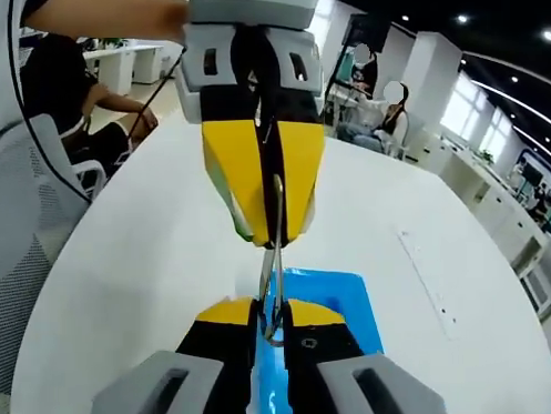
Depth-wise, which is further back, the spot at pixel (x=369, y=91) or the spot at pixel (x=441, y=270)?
the spot at pixel (x=369, y=91)

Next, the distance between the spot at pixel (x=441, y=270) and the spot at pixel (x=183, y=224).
approx. 50.5 cm

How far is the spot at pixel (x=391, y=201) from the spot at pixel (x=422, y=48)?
approx. 426.1 cm

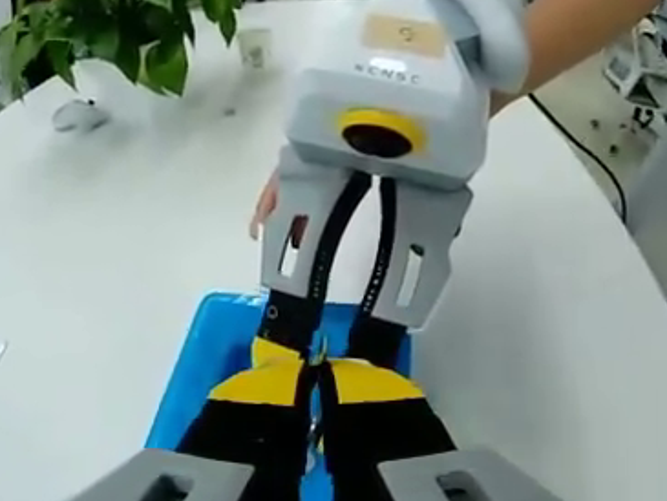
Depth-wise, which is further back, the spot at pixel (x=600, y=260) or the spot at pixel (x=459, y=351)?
the spot at pixel (x=600, y=260)

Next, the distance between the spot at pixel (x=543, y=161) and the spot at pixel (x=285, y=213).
approx. 38.8 cm

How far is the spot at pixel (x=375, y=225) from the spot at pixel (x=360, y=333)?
approx. 20.4 cm

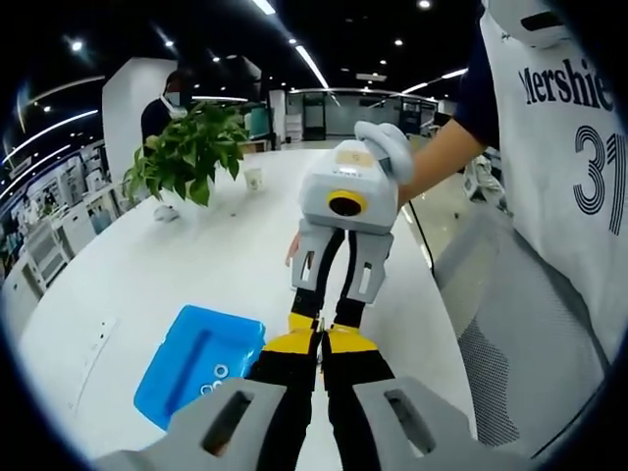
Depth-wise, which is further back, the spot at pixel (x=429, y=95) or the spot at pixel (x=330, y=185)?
the spot at pixel (x=429, y=95)

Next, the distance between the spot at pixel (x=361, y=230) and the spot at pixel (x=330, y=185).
approx. 6.0 cm

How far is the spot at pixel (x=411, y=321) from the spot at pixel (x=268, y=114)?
approx. 179.9 cm

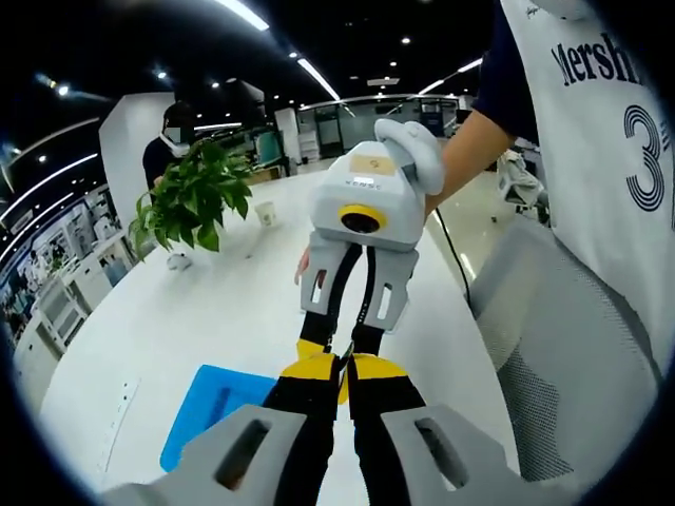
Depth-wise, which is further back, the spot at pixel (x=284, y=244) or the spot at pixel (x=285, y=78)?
the spot at pixel (x=285, y=78)

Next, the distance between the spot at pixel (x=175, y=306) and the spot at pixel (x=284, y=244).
approx. 34.6 cm

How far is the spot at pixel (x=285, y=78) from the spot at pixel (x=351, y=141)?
approx. 264.5 cm

